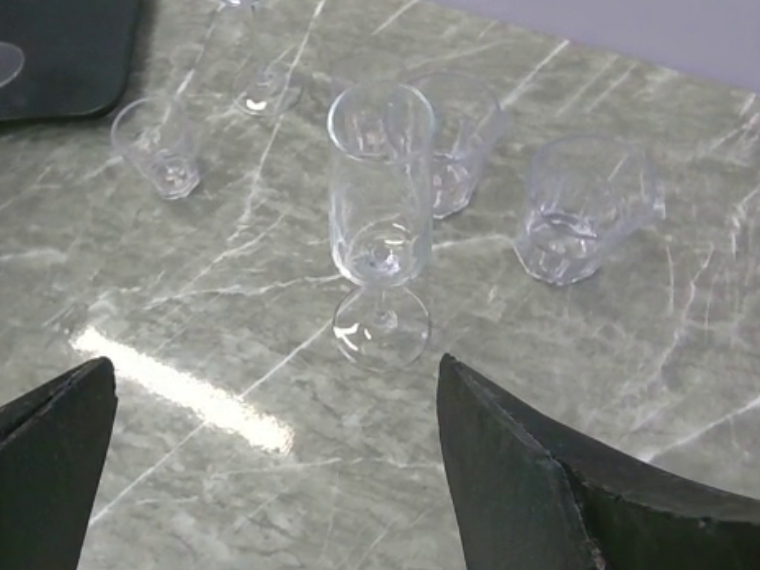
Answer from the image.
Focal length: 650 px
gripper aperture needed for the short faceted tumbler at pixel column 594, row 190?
3.7 inches.
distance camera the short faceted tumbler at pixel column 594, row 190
20.3 inches.
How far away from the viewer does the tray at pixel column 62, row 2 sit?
27.3 inches.
